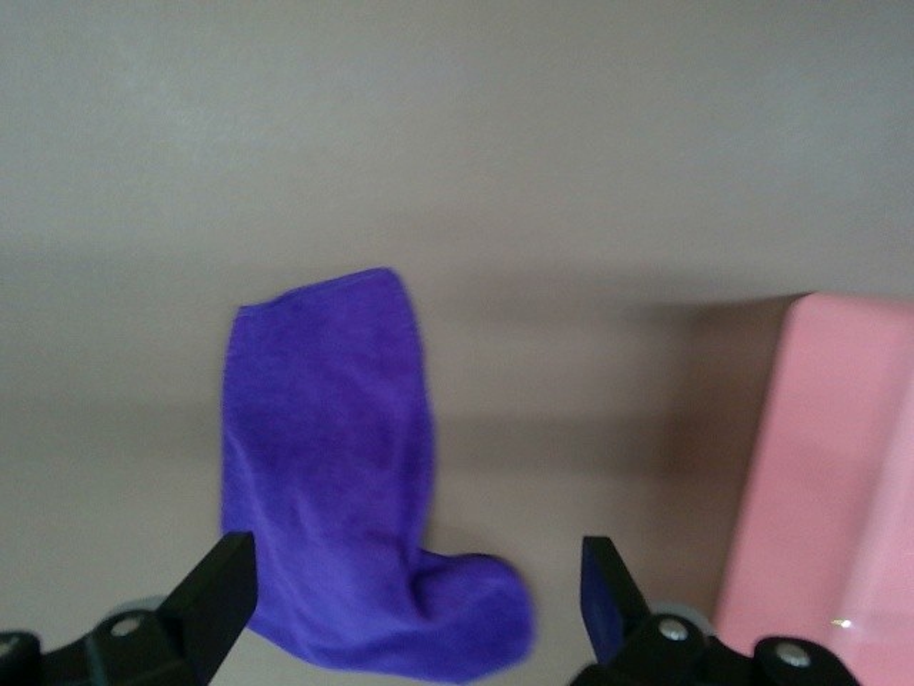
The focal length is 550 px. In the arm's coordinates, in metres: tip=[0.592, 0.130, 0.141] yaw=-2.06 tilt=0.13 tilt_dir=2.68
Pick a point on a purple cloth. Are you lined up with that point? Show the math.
Purple cloth: pixel (329, 439)
Spot straight below the gripper: (437, 390)
Gap right in the image ≈ -0.058 m
Gap up in the image ≈ -0.023 m
Image right, in the arm's axes = (cos(yaw), sin(yaw)) = (cos(-2.06), sin(-2.06)) = (-0.470, -0.883)
Image up, in the arm's axes = (-sin(yaw), cos(yaw)) = (0.883, -0.470)
Move = gap right × image right + gap up × image up = -0.058 × (-0.470, -0.883) + (-0.023) × (0.883, -0.470) = (0.007, 0.062) m
Goal = tip + move = (0.592, 0.130) + (0.007, 0.062) = (0.599, 0.192) m
Distance to move = √(0.007² + 0.062²) = 0.062 m
Lined up (within 0.02 m)? 0.062 ≥ 0.02, so no
